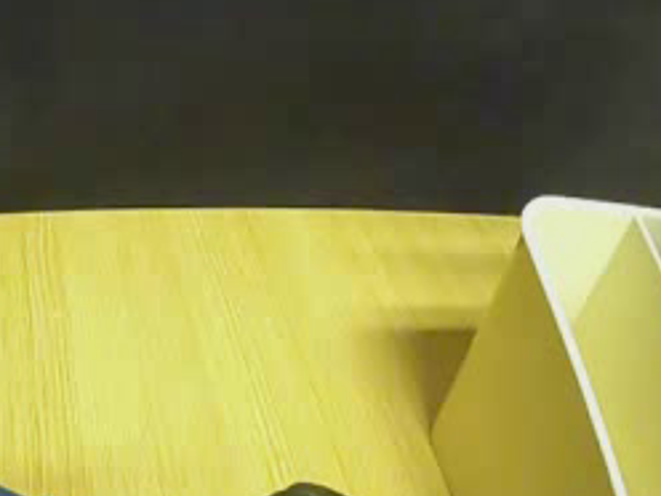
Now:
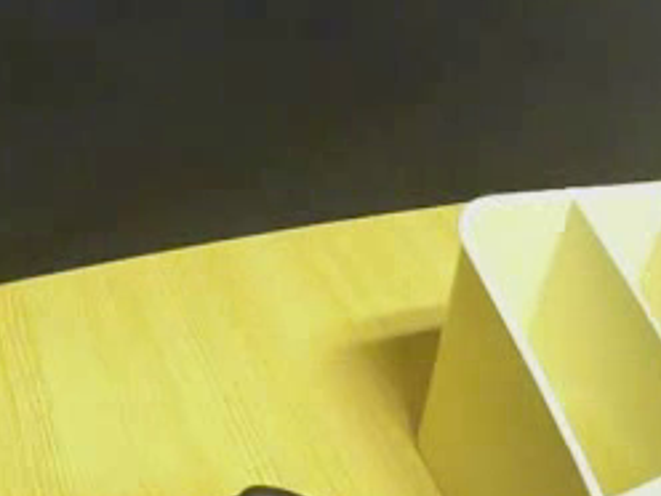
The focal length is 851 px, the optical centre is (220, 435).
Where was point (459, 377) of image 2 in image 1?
[489, 377]
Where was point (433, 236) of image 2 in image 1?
[472, 236]
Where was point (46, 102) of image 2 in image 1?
[129, 34]
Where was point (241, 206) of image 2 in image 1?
[292, 175]
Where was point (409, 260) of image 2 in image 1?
[445, 255]
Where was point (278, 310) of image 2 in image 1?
[309, 282]
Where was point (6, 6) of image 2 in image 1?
out of view
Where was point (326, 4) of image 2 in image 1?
out of view
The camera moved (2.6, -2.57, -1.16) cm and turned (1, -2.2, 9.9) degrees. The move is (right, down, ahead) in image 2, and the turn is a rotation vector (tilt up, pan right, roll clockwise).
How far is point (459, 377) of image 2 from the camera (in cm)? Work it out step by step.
Same point in image 1: (489, 377)
Lens distortion: too large to triangulate
Depth by eye ≈ 49.8 cm
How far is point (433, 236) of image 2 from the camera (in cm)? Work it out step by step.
Same point in image 1: (472, 236)
Lens distortion: too large to triangulate
Depth by eye ≈ 74.9 cm
